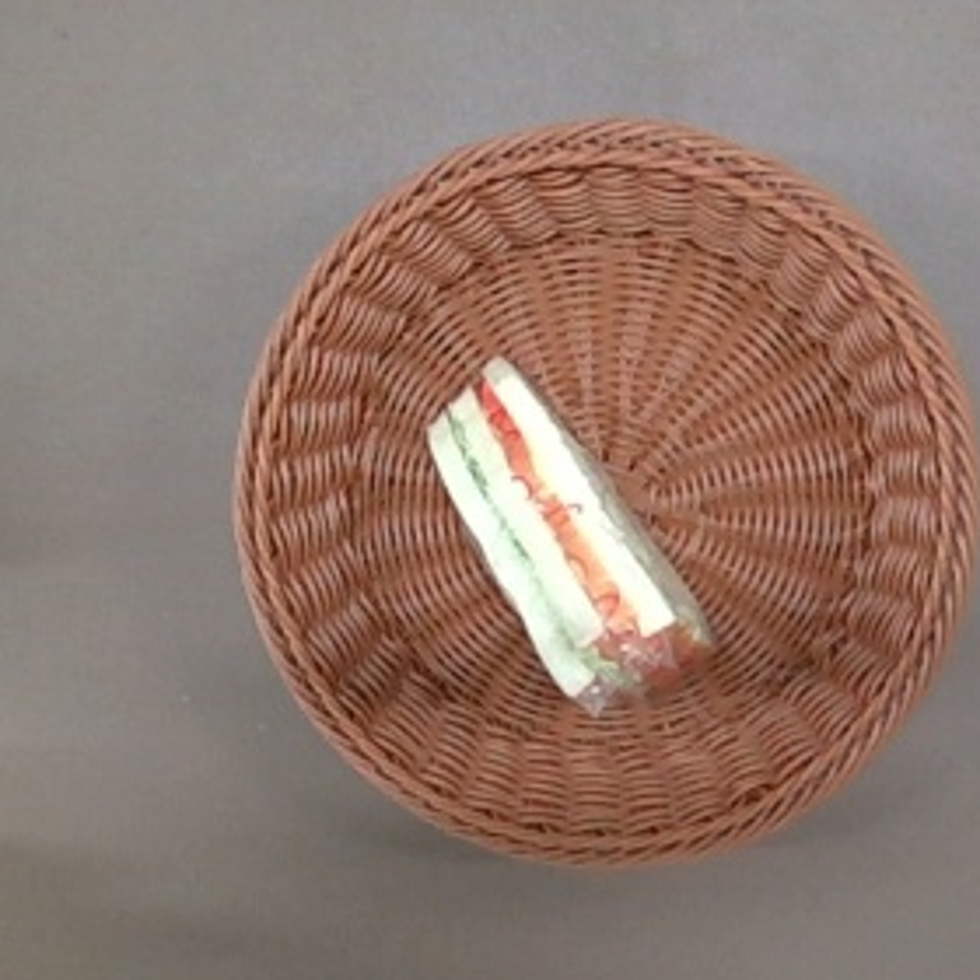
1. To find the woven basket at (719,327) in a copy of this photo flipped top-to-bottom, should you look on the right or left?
right
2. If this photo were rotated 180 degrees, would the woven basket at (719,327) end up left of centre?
yes
